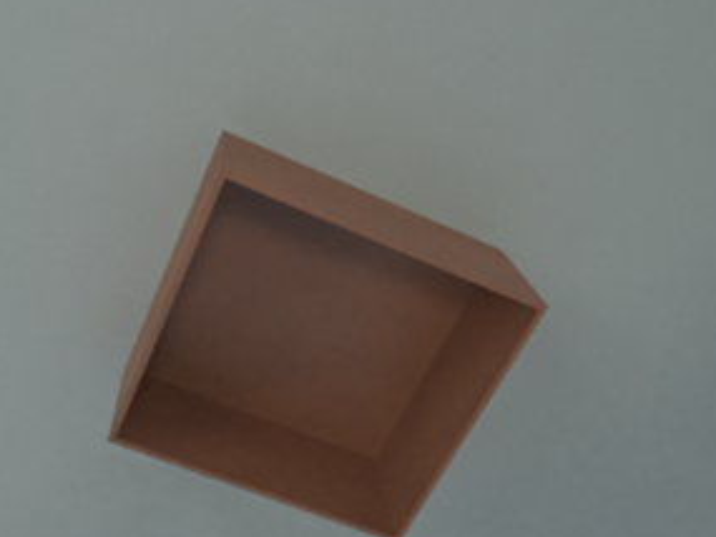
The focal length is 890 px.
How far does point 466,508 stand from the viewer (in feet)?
1.702

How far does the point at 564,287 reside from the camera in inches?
18.84

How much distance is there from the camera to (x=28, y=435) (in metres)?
0.467

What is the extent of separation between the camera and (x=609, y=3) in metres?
0.434

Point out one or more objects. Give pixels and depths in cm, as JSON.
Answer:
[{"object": "bin", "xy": [320, 342], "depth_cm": 46.8}]

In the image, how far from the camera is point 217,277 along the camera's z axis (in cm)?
44.8
